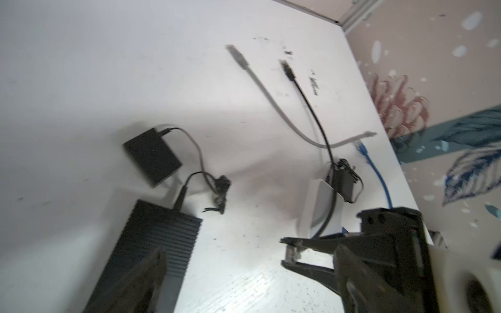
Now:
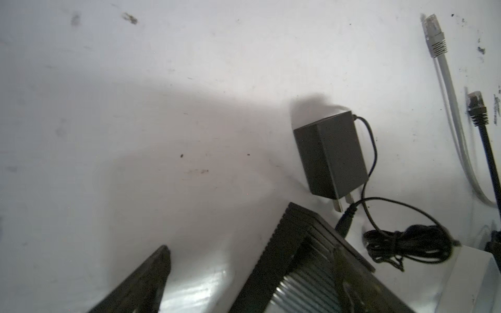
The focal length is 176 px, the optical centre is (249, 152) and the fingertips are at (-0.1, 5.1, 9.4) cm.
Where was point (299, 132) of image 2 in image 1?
[125, 146]
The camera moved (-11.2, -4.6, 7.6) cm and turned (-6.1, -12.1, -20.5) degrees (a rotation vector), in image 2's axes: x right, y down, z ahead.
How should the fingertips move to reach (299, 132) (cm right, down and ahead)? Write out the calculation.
Match in image 1: (125, 146)
Lens distortion: small
Without the rotation = (125, 146) rotated by (6.1, 12.1, 20.5) degrees = (183, 96)
Disparity in x = 183 - 299 = -116 px
Pixels from centre = 183 - 249 = -66 px
Depth = (focal length * move right - pixels from centre * move ahead) / disparity = (176 * (-11.2) - (-66) * 7.6) / (-116) = (-1971.2 - (-501.6)) / (-116) = -1469.6 / (-116) = 12.7 cm
Right of the camera = (x - centre x) * depth / focal length = (299 - 249) * 12.7 / 176 = 3.6 cm
Down from the camera = (y - centre y) * depth / focal length = (132 - 152) * 12.7 / 176 = -1.4 cm
From the fingertips = (right, down, depth) - fingertips = (3.6, -1.4, 12.7) - (-0.1, 5.1, 9.4) = (3.7, -6.5, 3.3) cm
Is that point where the fingertips would close? no
